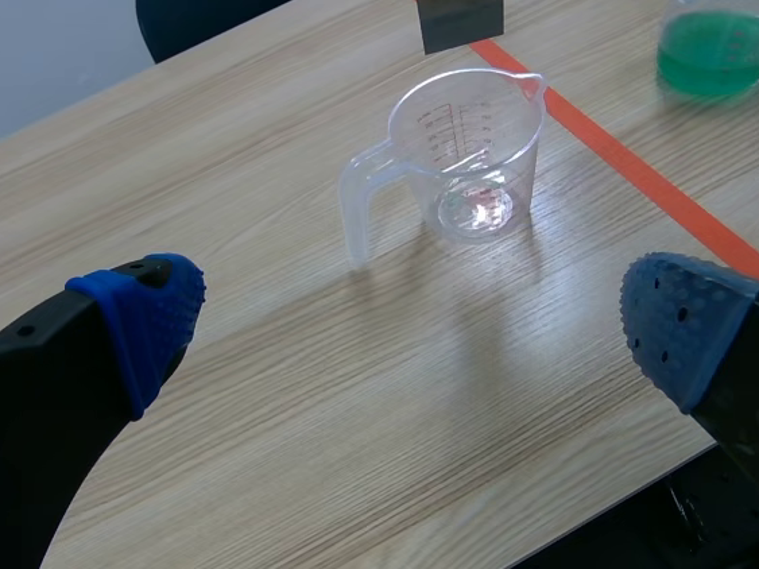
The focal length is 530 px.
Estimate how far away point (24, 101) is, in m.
0.75
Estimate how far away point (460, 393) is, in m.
0.30
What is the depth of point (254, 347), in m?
0.35
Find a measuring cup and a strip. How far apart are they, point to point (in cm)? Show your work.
Measuring cup: at (464, 131), depth ≈ 36.5 cm
Strip: at (736, 252), depth ≈ 31.4 cm
Gap in the image plane ≈ 17.6 cm
Depth gap = 36.5 - 31.4 = 5.1 cm
Total distance = √(gap in the image plane² + depth gap²) = √(17.6² + 5.1²) = 18.3 cm
